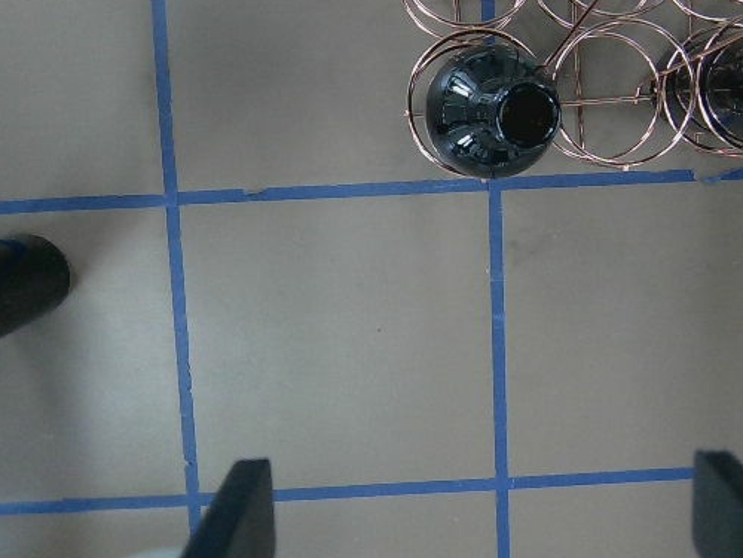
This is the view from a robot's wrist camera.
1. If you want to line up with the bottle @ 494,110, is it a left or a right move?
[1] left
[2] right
[2] right
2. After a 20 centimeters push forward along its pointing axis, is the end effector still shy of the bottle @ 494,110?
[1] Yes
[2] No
[2] No
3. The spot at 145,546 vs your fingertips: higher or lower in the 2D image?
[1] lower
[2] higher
[1] lower
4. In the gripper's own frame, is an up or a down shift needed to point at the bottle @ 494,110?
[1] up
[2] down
[1] up
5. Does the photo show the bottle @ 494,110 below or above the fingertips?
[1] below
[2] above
[2] above
